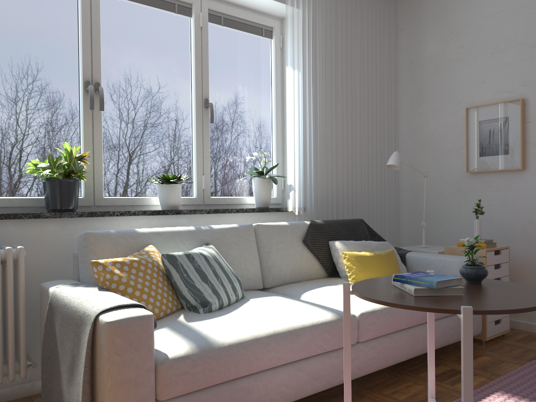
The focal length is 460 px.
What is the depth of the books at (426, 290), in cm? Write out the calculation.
Opposite edges: (392, 284), (463, 288)
True size ~ 23.8 cm
Apparent size = sqrt((463 - 392)**2 + (288 - 284)**2) = 71 px
Depth = focal length * true size / apparent size = 460 * 23.8 / 71 = 154.2 cm
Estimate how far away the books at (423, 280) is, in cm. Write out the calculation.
Opposite edges: (392, 275), (461, 284)
True size ~ 22.9 cm
Apparent size = sqrt((461 - 392)**2 + (284 - 275)**2) = 70 px
Depth = focal length * true size / apparent size = 460 * 22.9 / 70 = 150.5 cm
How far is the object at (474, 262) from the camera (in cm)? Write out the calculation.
Opposite edges: (466, 237), (478, 284)
True size ~ 17.2 cm
Apparent size = sqrt((478 - 466)**2 + (284 - 237)**2) = 49 px
Depth = focal length * true size / apparent size = 460 * 17.2 / 49 = 161.5 cm
